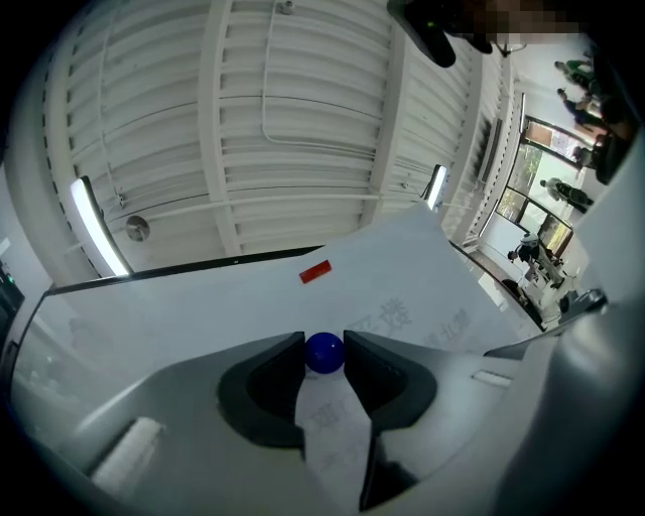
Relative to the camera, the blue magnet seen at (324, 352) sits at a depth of 0.1 m.
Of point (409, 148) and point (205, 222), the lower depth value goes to point (205, 222).
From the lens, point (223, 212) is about 1.1 m away.
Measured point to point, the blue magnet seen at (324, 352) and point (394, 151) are 1.7 m apart.
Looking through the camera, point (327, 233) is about 1.8 m away.
